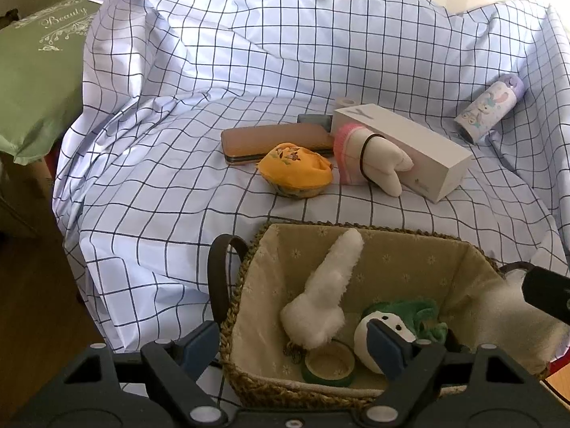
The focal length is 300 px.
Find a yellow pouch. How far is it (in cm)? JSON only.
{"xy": [295, 171], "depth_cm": 28.1}
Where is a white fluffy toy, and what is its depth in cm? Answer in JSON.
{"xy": [325, 300], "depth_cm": 24.2}
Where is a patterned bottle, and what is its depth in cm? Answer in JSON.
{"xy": [489, 109], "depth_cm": 42.2}
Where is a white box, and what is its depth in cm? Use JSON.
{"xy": [413, 143], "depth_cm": 31.8}
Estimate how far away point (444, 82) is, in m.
0.47
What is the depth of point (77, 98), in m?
0.27
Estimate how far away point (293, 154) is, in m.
0.29
